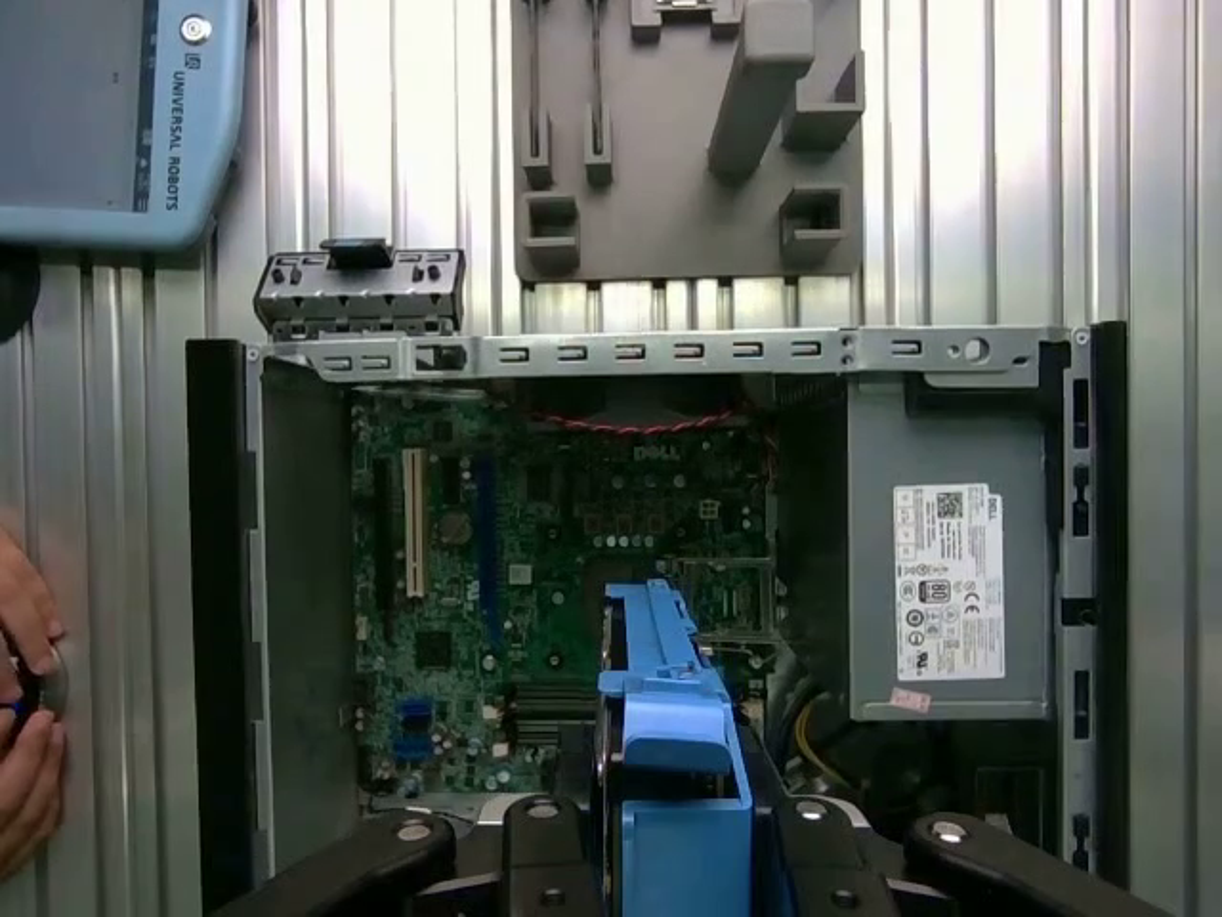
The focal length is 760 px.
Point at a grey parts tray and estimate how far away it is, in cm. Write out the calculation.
Location: (715, 167)
Edge pixels: (516, 141), (860, 141)
Apparent span = 860 - 516 = 344 px
Physical span: about 20.3 cm
Distance = focal length * physical span / apparent span = 760 * 20.3 / 344 = 44.8 cm
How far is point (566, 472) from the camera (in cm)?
44.0
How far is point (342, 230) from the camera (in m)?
0.460
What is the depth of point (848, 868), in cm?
9.4
